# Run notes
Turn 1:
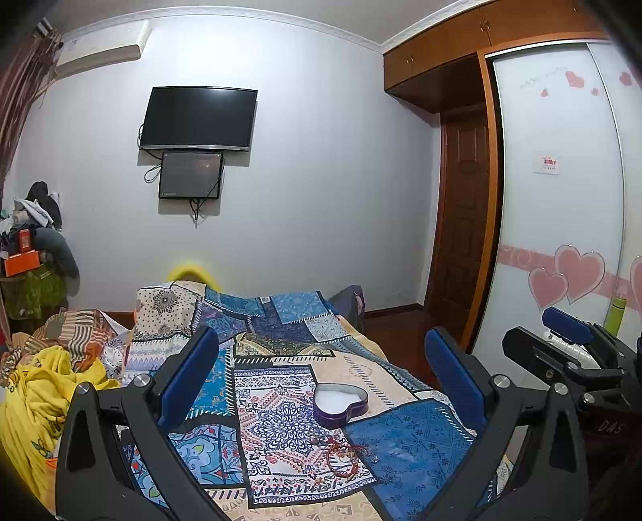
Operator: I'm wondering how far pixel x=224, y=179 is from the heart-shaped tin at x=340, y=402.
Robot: 4.7 ft.
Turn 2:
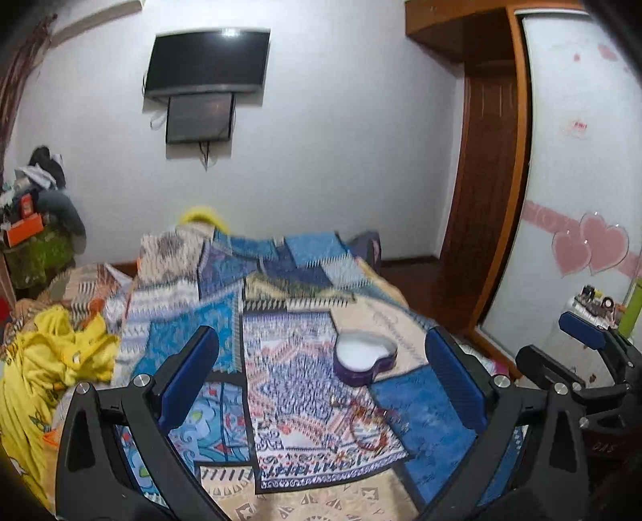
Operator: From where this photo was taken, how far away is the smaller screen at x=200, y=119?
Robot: 3.6 ft.
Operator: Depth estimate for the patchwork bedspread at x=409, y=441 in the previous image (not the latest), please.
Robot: 0.9 ft.
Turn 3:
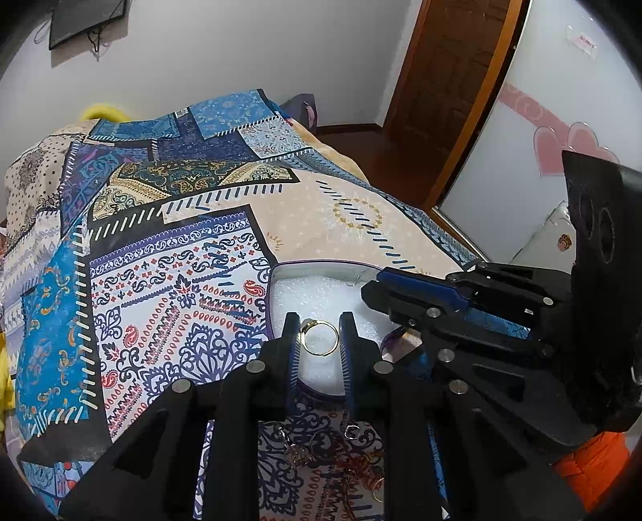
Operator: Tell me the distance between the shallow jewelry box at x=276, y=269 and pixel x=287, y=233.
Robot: 0.2 ft.
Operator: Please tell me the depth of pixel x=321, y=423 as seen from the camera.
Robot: 0.4 ft.
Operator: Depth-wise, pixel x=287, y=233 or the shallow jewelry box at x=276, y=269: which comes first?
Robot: The shallow jewelry box at x=276, y=269.
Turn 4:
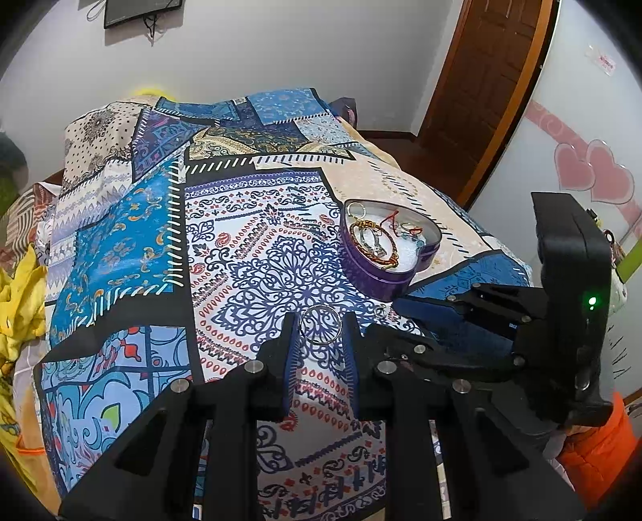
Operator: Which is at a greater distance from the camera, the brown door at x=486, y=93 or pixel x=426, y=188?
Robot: The brown door at x=486, y=93.
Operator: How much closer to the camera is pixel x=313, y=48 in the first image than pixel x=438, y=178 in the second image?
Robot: 1.8 ft.
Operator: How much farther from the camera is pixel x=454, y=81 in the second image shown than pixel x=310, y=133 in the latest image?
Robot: 3.4 ft.
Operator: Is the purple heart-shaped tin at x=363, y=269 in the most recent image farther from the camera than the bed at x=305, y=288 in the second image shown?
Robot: Nope.
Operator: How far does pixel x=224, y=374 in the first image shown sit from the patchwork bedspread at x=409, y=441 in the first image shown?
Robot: 1.2 ft.
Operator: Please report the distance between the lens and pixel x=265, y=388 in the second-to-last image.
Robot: 0.2 ft.
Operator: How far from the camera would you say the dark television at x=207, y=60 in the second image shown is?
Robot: 3.1 ft.
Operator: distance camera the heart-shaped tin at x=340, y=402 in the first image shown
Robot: 1.3 ft.
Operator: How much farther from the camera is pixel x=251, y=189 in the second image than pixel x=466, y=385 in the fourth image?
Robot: 4.5 ft.
